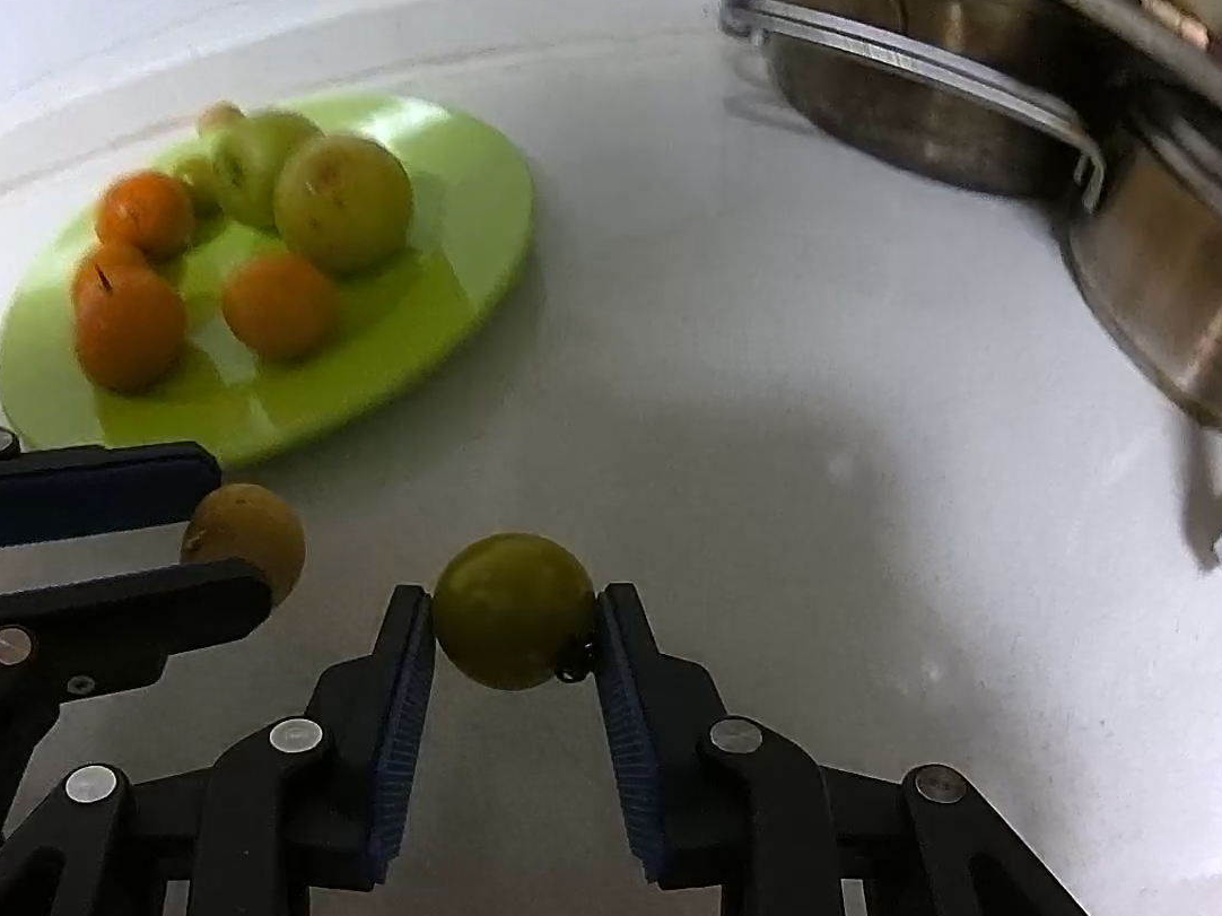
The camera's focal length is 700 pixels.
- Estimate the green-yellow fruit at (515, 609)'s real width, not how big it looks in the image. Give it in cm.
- 2.8 cm
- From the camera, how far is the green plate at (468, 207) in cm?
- 24.2 cm
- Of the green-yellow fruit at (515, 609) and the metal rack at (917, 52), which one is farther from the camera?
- the metal rack
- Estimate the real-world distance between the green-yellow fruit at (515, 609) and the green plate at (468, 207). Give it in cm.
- 17.2 cm
